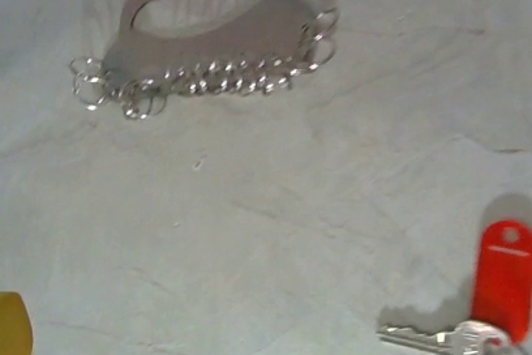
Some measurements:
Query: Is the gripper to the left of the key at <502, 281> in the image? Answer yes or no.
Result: Yes
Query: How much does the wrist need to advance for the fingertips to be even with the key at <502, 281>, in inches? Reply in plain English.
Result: The gripper's remaining advance to be level with the key at <502, 281> is 3.4in.
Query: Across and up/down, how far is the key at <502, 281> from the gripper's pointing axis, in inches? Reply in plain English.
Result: The sideways and vertical offset from the gripper's axis to the key at <502, 281> is 3.5in to the right and 2.9in down.
